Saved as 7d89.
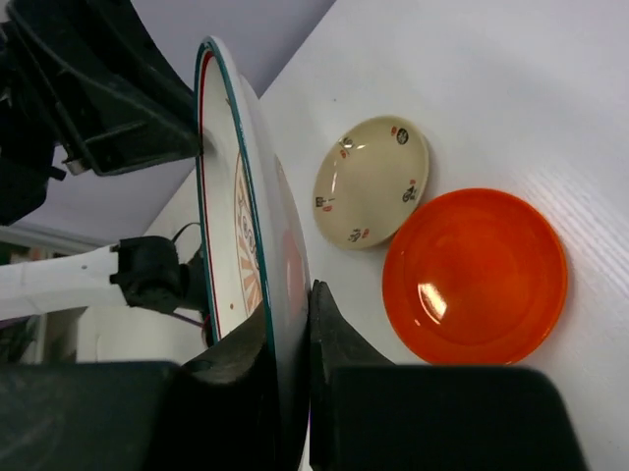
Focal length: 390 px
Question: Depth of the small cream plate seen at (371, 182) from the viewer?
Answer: 0.427 m

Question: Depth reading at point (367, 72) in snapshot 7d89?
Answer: 0.485 m

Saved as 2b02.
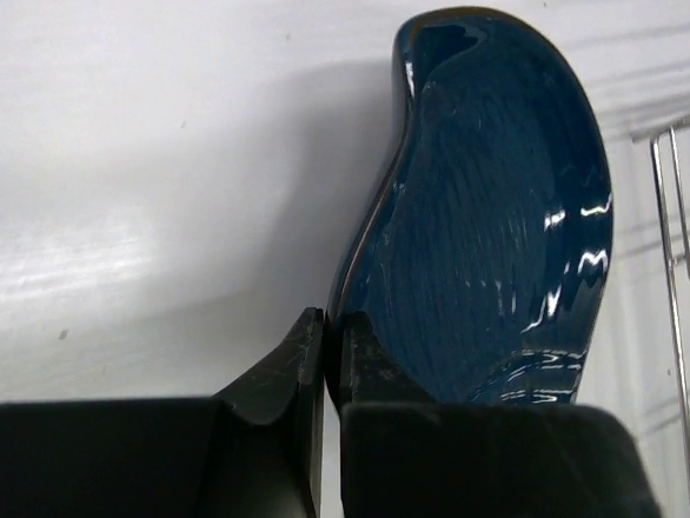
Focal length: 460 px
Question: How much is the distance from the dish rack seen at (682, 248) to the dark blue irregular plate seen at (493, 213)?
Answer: 0.147 m

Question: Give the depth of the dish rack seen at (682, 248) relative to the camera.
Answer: 0.242 m

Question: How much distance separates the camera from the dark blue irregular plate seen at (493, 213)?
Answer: 0.169 m

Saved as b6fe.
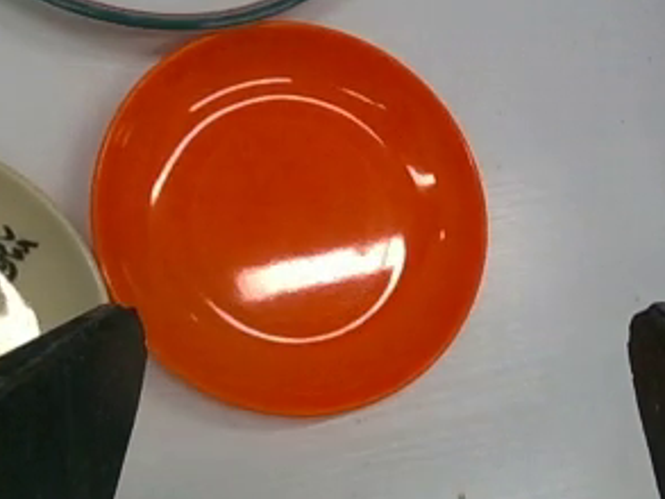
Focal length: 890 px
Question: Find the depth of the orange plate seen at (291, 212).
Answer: 0.340 m

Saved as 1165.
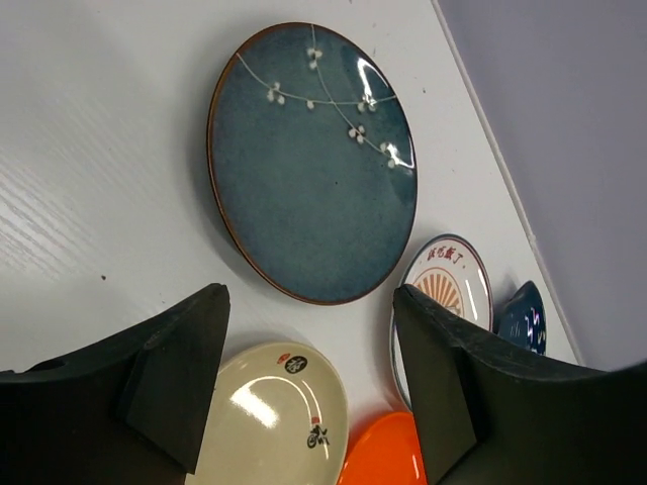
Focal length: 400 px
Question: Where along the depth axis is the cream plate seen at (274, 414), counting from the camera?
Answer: 0.286 m

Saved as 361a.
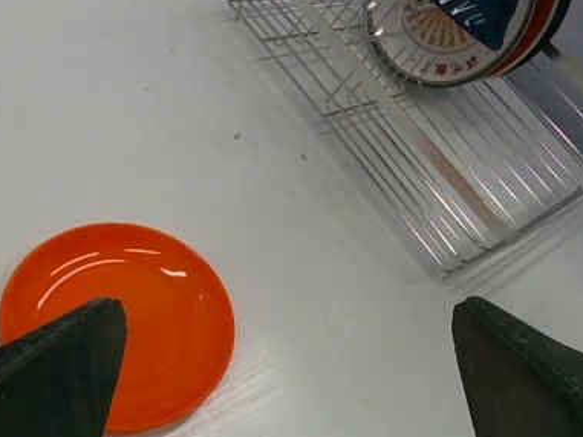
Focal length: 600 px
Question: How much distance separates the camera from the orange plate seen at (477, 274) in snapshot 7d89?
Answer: 0.317 m

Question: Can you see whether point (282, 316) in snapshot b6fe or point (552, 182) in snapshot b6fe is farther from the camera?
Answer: Point (552, 182) in snapshot b6fe

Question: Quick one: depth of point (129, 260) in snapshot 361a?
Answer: 0.429 m

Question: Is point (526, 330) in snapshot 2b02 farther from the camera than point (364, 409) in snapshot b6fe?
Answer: Nope

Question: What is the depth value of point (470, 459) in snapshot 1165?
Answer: 0.074 m

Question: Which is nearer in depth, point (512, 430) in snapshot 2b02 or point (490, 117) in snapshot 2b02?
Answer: Point (512, 430) in snapshot 2b02

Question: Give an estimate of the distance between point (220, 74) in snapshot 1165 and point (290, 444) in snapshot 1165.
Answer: 0.271 m

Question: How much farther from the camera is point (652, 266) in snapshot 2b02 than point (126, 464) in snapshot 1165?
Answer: 0.161 m

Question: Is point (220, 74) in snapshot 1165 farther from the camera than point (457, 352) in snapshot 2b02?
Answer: Yep

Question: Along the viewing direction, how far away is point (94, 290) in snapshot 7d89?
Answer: 0.450 m

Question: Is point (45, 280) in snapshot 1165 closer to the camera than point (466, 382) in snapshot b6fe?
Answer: Yep

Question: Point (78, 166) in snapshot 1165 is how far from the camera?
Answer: 0.210 m

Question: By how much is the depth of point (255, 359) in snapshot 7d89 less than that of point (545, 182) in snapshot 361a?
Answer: 0.634 m

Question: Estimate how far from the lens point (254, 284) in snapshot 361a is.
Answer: 0.466 m

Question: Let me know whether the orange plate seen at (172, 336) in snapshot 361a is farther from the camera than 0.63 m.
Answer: Nope

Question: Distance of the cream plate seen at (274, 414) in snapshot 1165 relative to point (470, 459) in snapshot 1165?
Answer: 0.236 m

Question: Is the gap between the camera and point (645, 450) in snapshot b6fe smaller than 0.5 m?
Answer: Yep

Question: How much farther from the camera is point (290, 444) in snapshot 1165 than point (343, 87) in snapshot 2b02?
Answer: 0.118 m

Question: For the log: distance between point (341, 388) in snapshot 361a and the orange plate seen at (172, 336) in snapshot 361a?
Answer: 0.132 m

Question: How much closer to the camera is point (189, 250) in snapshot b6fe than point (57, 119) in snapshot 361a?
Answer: 0.160 m

